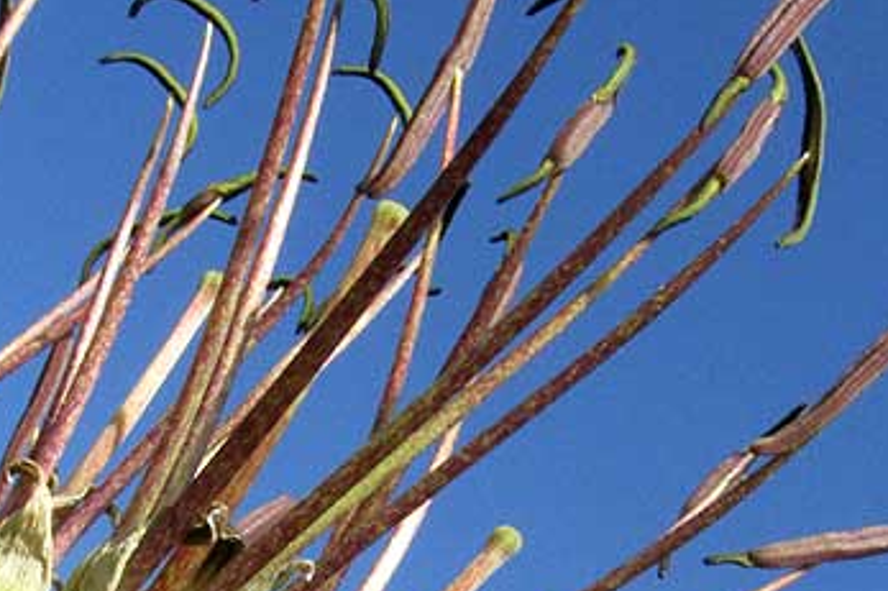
The camera sees the green anther near [809, 144] at a depth of 31.3 centimetres.
The reddish brown stalk near [656, 546] appears at a camera distance of 29.5 centimetres.
Relative to the camera, the spot at [131, 579] sits at a depth of 29.1 centimetres.
The dried flower part near [827, 546] sits 32.1 centimetres from the camera.
In this image, the depth of the spot at [131, 559] is roughly 29.0 centimetres.
From the viewpoint of this photo, the spot at [16, 551] is 30.0 centimetres away.
